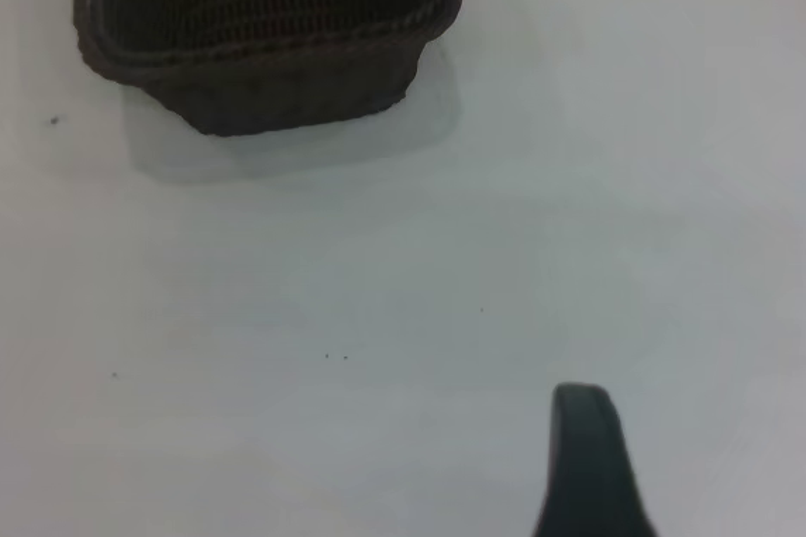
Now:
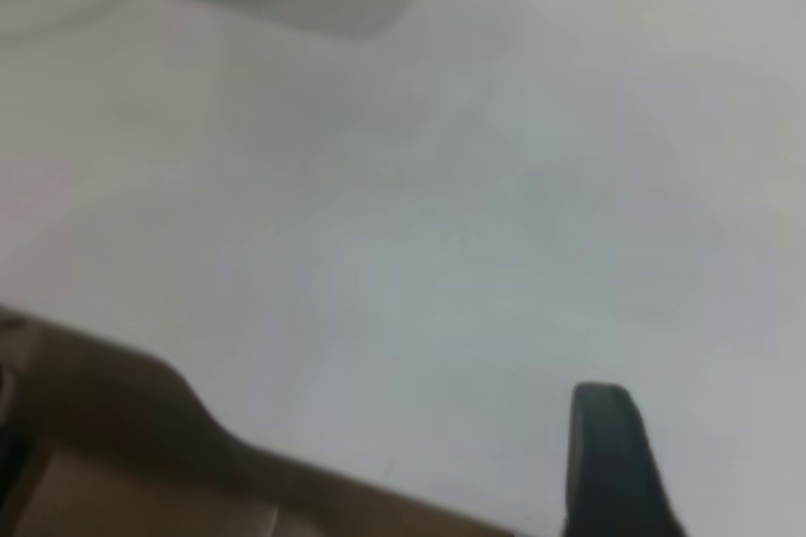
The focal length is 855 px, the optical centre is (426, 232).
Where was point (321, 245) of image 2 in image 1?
[202, 396]
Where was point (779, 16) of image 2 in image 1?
[579, 98]
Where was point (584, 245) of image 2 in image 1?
[454, 336]
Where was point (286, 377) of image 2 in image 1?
[189, 536]
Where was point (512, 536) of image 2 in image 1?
out of view
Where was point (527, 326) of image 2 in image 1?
[418, 425]
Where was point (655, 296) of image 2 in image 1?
[530, 368]
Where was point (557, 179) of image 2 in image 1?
[417, 281]
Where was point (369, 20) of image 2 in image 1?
[211, 174]
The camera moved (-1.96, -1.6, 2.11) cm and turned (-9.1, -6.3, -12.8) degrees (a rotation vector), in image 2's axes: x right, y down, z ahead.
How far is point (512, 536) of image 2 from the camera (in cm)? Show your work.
In image 1: out of view, so can't triangulate
Depth by eye ≈ 39.2 cm
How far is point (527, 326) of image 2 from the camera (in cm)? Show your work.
In image 1: (418, 425)
Lens distortion: small
Without the rotation = (418, 425) rotated by (9.1, 6.3, 12.8) degrees = (484, 291)
Disparity in x = 484 − 527 = -43 px
Pixels from centre = 484 − 426 = 58 px
Depth = (focal length × move right − pixels from centre × move ahead) / disparity = (855 × (-1.96) − 58 × 2.11) / (-43) = (-1675.8 − 122.38) / (-43) = -1798.18 / (-43) = 41.8 cm
